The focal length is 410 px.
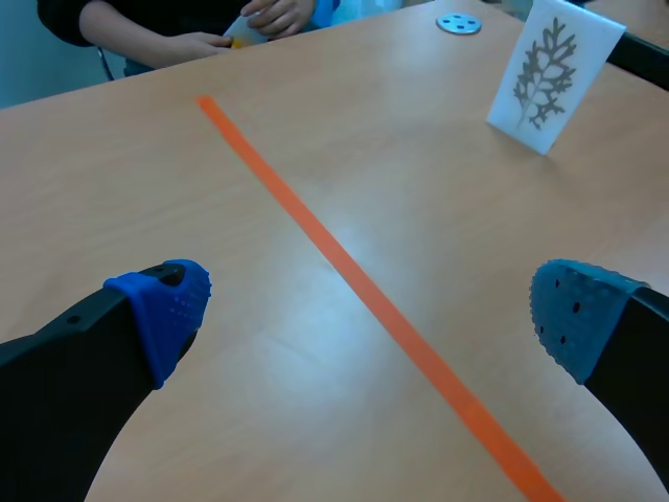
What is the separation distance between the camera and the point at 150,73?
550mm

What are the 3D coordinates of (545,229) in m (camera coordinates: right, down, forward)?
(0.210, -0.030, 0.414)

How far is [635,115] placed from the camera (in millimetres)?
555

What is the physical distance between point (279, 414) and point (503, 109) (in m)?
0.440

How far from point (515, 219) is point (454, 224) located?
2.65 inches

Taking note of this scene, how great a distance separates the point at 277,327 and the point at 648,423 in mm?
274

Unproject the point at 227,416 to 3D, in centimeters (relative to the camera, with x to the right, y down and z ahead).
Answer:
(-7.8, 11.1, 28.9)

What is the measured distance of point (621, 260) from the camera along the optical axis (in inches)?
15.56

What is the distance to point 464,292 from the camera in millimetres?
362

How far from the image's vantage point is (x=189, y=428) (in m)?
0.283

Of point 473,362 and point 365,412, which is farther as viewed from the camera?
point 473,362

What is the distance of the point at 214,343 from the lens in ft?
1.055

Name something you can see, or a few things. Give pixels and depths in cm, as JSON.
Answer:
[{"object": "grey-green feathery leaf", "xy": [544, 75], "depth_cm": 45.0}]

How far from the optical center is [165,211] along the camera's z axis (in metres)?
0.402

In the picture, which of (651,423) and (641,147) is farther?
(641,147)

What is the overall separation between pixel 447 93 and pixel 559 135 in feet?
0.505

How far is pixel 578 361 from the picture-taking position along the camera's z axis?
3.73 inches

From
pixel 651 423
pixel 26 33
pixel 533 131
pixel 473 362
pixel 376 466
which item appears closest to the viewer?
pixel 651 423
